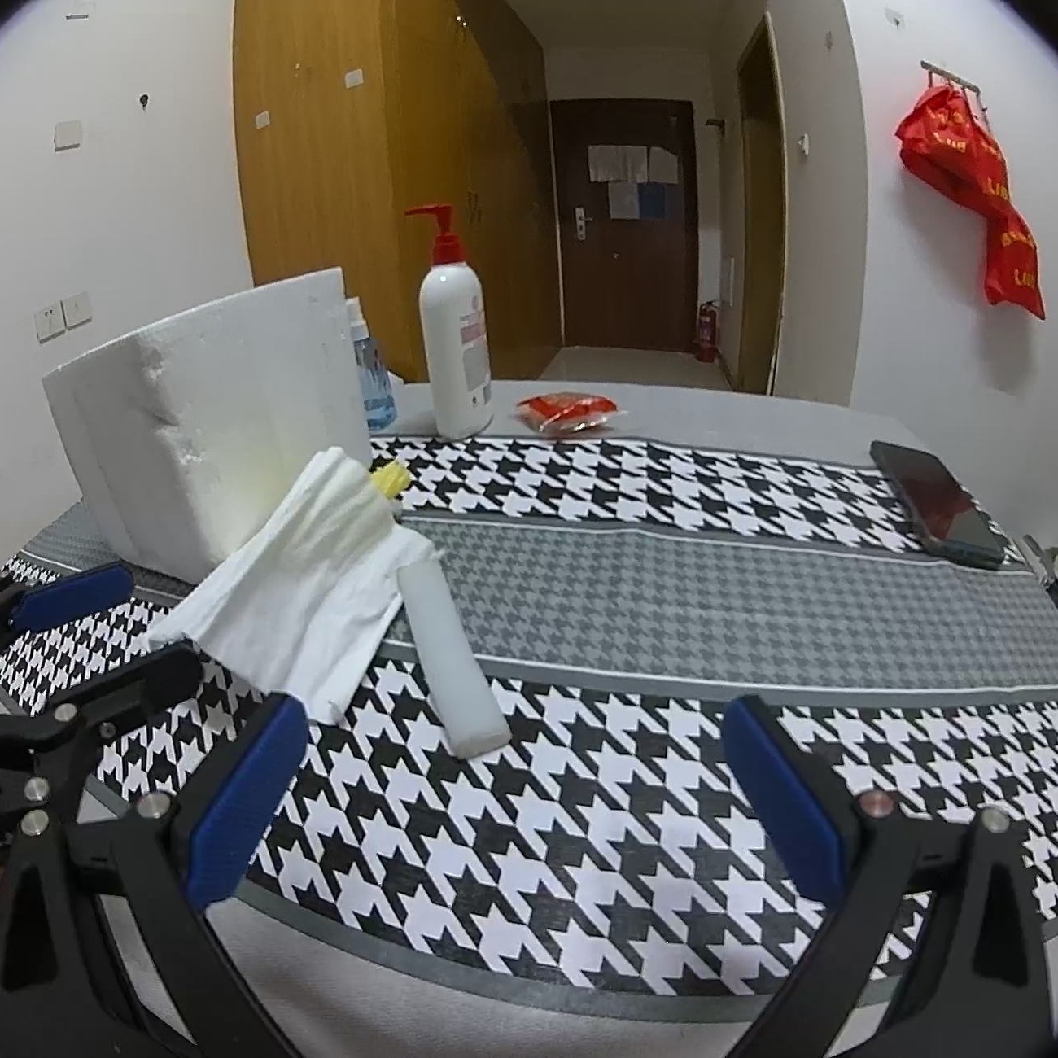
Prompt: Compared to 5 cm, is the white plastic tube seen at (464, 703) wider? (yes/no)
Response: No.

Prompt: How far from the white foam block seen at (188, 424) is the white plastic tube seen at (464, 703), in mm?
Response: Best guess: 192 mm.

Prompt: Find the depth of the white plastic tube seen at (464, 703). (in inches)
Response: Roughly 7.2 in.

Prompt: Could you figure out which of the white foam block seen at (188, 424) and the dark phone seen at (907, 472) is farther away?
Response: The dark phone, it's more distant.

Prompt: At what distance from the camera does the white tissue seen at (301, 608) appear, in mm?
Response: About 203 mm.

